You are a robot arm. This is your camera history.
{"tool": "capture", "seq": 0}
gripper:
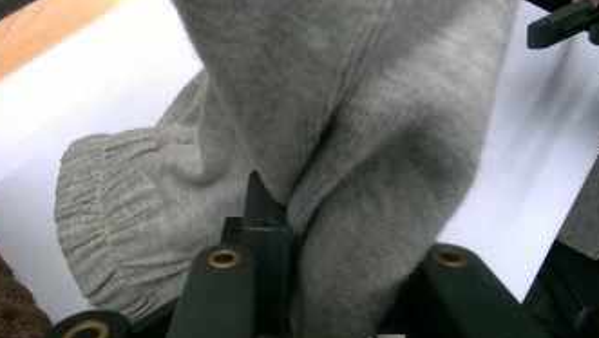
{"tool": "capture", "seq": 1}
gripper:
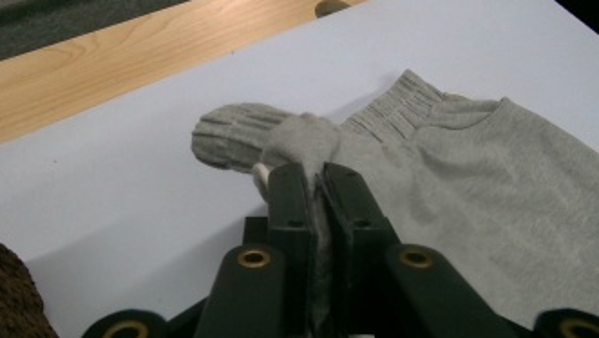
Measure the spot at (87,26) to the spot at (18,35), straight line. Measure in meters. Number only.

0.181

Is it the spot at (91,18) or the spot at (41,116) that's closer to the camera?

spot at (41,116)

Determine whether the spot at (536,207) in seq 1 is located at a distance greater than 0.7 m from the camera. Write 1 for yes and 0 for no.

0

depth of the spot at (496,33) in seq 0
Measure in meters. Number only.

0.067

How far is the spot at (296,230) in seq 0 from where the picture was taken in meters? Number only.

0.084

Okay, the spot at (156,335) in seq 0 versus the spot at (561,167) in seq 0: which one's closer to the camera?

spot at (156,335) in seq 0

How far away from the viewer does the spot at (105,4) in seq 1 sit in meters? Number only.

1.153

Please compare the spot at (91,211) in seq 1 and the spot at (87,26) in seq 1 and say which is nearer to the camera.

spot at (91,211) in seq 1

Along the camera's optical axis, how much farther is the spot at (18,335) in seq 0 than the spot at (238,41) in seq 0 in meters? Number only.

0.125

